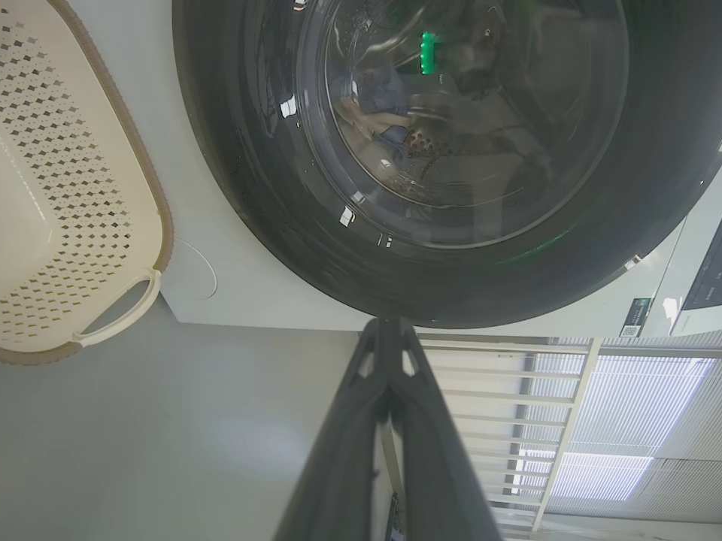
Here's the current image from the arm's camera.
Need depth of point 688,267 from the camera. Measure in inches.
13.1
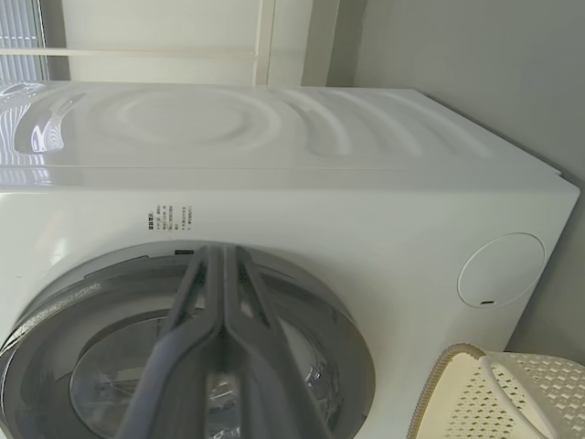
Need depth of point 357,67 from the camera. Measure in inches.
46.1
